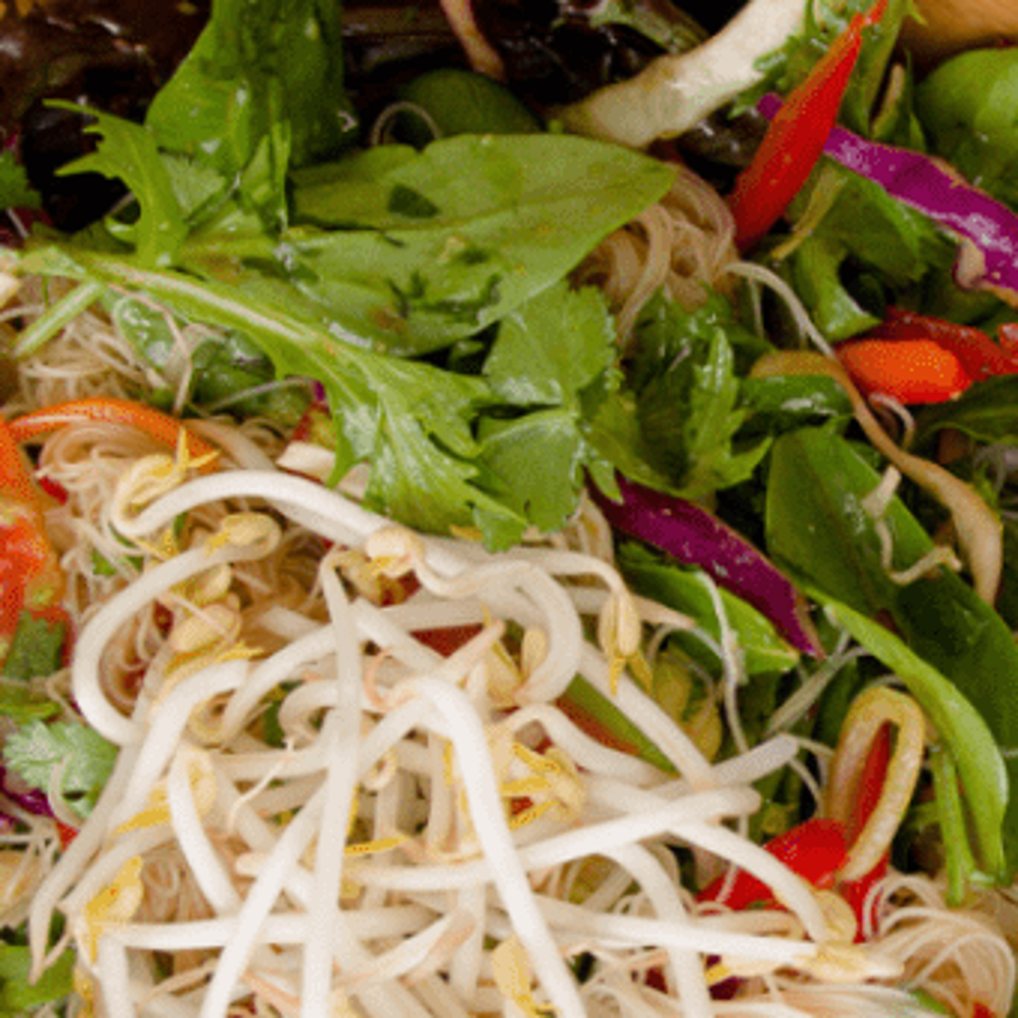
Question: Say how far the shredded carrot at x=43, y=429 is from the arugula leaf at x=351, y=378.
Answer: about 0.051 m

Question: I want to know how far the arugula leaf at x=351, y=378 is from the camera.
Answer: about 0.211 m

Question: dist pixel x=190, y=552 to pixel x=103, y=720?
Answer: about 0.024 m

Question: 0.57 m — is the shredded carrot at x=43, y=429 closer than that to the camera?
Answer: yep

Question: If I'm looking through this camera, how far away is pixel x=693, y=399?
Answer: about 0.223 m

Question: Compute the depth of pixel x=190, y=552 in camera coordinates.
Answer: about 0.219 m

Question: I'd like the distance from the camera to pixel x=857, y=785.
Answer: about 0.224 m

Question: distance camera pixel x=103, y=720
Answer: about 0.216 m

